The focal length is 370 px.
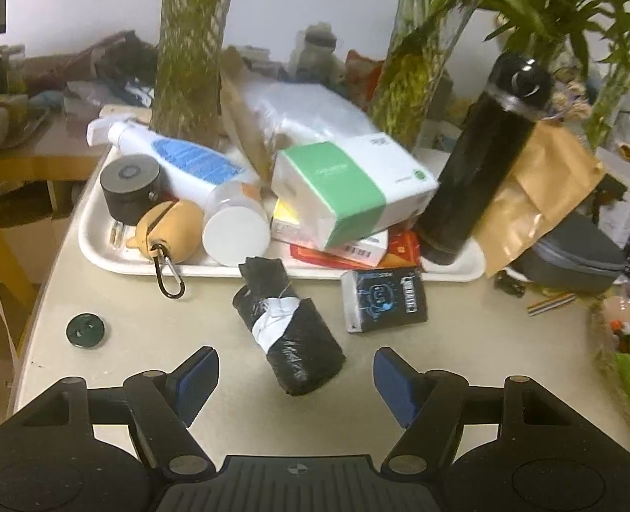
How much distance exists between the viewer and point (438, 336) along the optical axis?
1.059ft

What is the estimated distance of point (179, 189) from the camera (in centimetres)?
32.6

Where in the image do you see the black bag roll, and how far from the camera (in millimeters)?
[288,331], 243 millimeters

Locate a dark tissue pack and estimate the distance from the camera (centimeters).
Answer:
[384, 299], 29.1 centimeters

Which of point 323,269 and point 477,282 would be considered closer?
point 323,269

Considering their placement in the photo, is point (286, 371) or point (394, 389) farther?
point (286, 371)

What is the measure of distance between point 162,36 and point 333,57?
0.46 metres

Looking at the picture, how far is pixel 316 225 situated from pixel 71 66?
0.76 metres

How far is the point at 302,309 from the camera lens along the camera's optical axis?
255 millimetres

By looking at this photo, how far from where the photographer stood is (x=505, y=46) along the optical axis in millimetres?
464

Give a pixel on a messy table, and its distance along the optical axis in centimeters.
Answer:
[233,428], 21.6 centimeters

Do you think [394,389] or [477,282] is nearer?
[394,389]

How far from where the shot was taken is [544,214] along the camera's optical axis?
1.194ft

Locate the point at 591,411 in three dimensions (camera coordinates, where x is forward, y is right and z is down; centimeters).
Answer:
(29.6, 30.9, 16.6)

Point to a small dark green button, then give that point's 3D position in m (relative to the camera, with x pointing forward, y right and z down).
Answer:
(87, 330), at (0.229, -0.166, 0.053)

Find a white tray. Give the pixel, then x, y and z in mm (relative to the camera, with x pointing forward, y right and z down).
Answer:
(101, 249), at (277, -181, -7)

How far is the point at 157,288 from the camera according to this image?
0.28 metres

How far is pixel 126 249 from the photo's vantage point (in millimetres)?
287

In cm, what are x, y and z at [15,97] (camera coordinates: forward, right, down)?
(50.2, -58.6, -32.5)

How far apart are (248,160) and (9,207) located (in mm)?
612

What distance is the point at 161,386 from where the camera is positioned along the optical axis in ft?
0.32

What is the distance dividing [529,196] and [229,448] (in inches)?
15.99
